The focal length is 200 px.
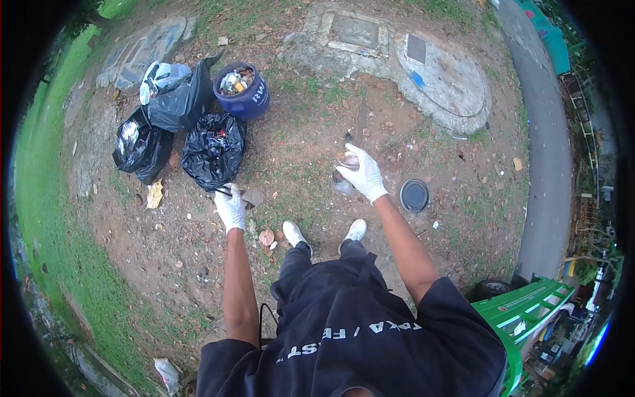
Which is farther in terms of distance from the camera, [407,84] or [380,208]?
[407,84]

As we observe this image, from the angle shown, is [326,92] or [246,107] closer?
[246,107]

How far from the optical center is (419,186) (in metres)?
1.517

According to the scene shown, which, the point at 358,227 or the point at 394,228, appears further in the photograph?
the point at 358,227

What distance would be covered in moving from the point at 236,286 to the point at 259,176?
1.151 metres

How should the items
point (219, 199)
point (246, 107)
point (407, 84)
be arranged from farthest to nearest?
1. point (407, 84)
2. point (246, 107)
3. point (219, 199)

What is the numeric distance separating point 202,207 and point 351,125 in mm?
1377

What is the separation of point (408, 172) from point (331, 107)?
80.4cm

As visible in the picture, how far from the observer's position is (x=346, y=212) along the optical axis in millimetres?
1516

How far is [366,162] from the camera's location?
521mm

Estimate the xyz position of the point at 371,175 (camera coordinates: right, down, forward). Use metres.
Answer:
(0.133, -0.074, 0.517)

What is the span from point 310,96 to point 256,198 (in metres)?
1.156

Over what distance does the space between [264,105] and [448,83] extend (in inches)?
68.86

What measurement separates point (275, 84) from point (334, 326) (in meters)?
1.685

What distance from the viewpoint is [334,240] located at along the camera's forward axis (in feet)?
5.050

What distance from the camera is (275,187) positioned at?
1.482m

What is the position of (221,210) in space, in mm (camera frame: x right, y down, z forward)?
(-278, 19, 525)

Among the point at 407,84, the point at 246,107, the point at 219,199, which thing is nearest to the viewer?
the point at 219,199

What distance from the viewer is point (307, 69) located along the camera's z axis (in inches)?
53.89

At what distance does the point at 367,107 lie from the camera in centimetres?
148.3

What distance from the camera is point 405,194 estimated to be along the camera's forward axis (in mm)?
1512

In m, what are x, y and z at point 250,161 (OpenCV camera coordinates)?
(-0.532, -0.322, 1.470)

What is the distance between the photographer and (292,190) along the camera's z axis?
1484 millimetres
